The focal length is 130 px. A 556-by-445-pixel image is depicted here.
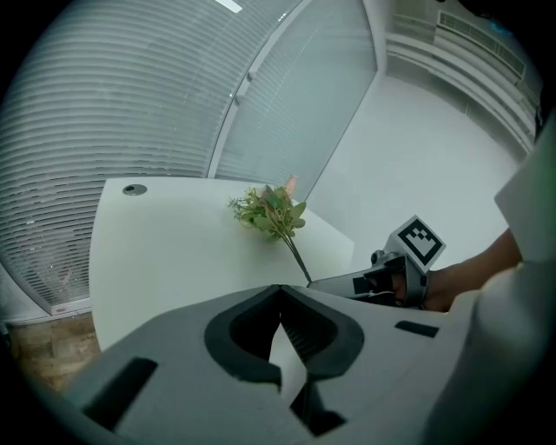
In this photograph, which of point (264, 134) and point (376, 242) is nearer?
point (264, 134)

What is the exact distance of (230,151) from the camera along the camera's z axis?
54.7 centimetres

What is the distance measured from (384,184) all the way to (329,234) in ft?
3.278

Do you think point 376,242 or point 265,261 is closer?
point 265,261

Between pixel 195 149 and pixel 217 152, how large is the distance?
9.4 centimetres

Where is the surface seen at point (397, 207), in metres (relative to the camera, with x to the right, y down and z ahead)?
(1.155, -0.142, 1.024)

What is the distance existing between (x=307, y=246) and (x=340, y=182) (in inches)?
43.04

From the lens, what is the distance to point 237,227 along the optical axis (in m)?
0.337

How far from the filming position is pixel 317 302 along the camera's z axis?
0.073m

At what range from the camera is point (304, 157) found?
37.54 inches

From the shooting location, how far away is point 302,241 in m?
0.425

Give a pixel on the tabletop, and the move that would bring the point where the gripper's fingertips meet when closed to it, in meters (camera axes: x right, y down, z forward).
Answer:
[166,253], offset (-0.198, 0.000, 0.068)

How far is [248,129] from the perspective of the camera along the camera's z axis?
52.9 cm

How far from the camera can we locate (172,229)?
225mm

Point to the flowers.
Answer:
(271, 211)

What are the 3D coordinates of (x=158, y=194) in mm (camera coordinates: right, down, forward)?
(-338, -77, 287)

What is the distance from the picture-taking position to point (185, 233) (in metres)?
0.237

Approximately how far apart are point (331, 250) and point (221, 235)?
0.370 m

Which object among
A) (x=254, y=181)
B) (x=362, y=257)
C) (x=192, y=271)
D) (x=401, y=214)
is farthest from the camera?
(x=362, y=257)
